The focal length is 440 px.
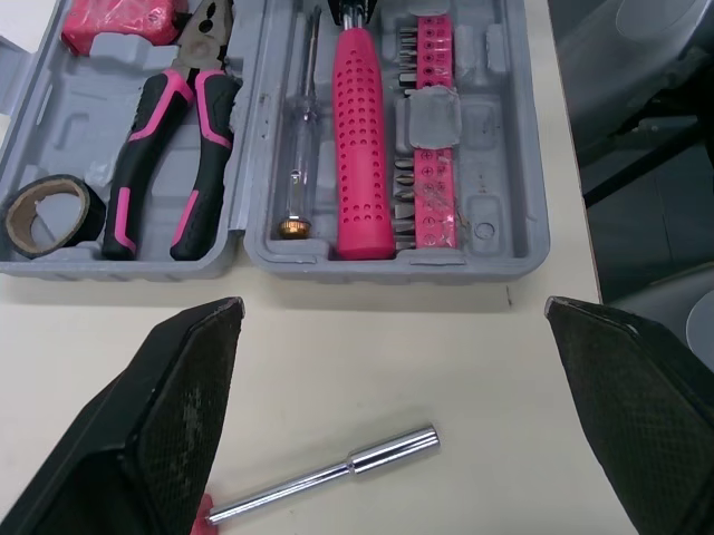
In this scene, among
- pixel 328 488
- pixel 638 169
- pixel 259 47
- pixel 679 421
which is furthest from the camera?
pixel 638 169

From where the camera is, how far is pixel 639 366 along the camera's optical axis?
2.73 inches

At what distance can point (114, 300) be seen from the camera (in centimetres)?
19.9

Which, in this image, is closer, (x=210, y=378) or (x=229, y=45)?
(x=210, y=378)

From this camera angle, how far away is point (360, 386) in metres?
0.180

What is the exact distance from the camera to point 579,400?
0.089 meters

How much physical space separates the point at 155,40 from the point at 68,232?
0.118m

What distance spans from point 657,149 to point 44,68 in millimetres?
837

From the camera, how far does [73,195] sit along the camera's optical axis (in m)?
0.207

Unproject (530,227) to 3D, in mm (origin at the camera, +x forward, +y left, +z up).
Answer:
(176, -69, 17)

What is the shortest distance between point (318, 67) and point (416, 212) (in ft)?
0.305

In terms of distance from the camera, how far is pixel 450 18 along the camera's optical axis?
0.716 ft

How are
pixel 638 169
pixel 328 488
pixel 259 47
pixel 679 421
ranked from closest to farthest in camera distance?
1. pixel 679 421
2. pixel 328 488
3. pixel 259 47
4. pixel 638 169

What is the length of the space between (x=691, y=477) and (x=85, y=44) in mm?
307

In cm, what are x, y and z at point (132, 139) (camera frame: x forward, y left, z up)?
(20.6, 10.7, 6.1)

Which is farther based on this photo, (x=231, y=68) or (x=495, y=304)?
(x=231, y=68)

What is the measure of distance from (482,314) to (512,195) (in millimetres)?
55

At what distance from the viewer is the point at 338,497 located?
0.168 meters

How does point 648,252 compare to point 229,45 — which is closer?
point 229,45

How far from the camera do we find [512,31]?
207 mm

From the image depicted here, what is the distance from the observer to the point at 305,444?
0.574ft

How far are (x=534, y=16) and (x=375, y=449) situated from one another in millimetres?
232

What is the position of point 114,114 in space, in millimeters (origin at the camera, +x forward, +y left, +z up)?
(223, 125, 80)
